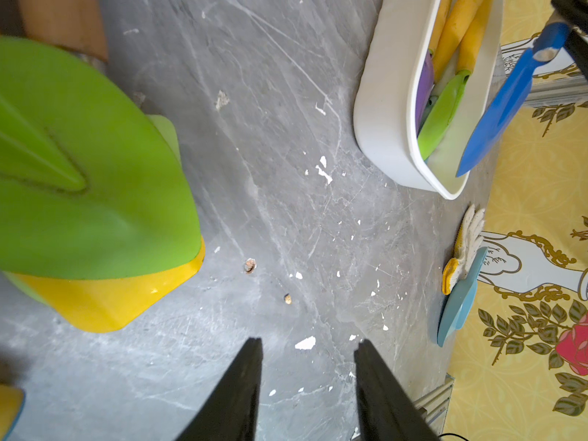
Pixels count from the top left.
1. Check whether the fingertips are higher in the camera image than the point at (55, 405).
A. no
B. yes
B
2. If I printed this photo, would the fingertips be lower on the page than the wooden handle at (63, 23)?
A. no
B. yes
B
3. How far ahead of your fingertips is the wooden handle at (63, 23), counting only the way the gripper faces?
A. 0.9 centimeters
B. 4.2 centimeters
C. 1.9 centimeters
B
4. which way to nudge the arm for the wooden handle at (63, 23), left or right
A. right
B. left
B
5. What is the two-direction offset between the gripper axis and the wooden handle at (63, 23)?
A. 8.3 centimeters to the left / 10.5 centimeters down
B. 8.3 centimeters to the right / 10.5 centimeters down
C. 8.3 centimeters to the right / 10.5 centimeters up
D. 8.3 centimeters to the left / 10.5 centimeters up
D
